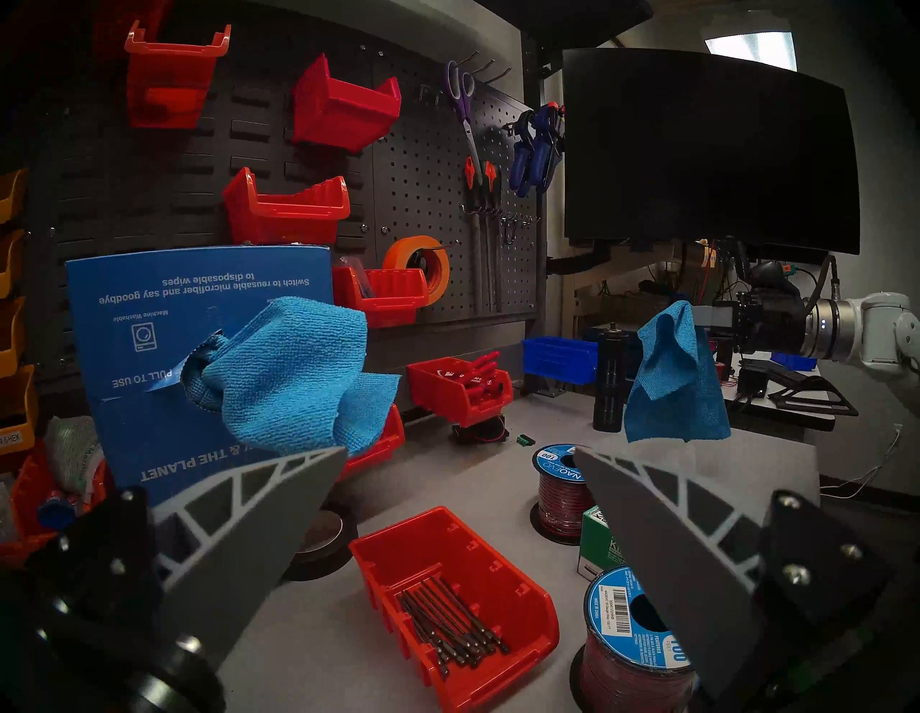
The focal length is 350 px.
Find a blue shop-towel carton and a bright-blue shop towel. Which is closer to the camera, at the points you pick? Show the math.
Blue shop-towel carton: pixel (150, 317), depth ≈ 19.7 cm
Bright-blue shop towel: pixel (673, 378), depth ≈ 38.9 cm
Compare the depths: 19.7 < 38.9
Closer to the camera: blue shop-towel carton
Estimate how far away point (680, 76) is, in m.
0.513
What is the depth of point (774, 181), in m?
0.514
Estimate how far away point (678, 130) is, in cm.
54.5
